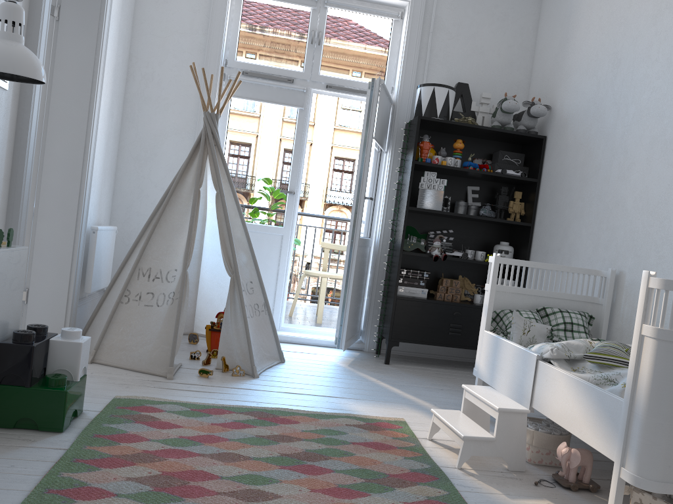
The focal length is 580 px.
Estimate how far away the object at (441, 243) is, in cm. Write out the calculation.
Edge pixels: (442, 230), (442, 259)
True size ~ 21.3 cm
Size in pixels = 259 - 230 = 29 px
Depth = focal length * true size / size in pixels = 580 * 21.3 / 29 = 426.0 cm
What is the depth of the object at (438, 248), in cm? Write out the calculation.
Edge pixels: (436, 236), (445, 260)
True size ~ 17.2 cm
Size in pixels = sqrt((445 - 436)**2 + (260 - 236)**2) = 26 px
Depth = focal length * true size / size in pixels = 580 * 17.2 / 26 = 383.7 cm
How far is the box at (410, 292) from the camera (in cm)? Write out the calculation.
Edge pixels: (397, 290), (427, 294)
True size ~ 21.3 cm
Size in pixels = sqrt((427 - 397)**2 + (294 - 290)**2) = 30 px
Depth = focal length * true size / size in pixels = 580 * 21.3 / 30 = 411.8 cm
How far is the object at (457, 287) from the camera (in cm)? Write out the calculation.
Edge pixels: (429, 293), (479, 290)
True size ~ 35.9 cm
Size in pixels = sqrt((479 - 429)**2 + (293 - 290)**2) = 50 px
Depth = focal length * true size / size in pixels = 580 * 35.9 / 50 = 416.4 cm
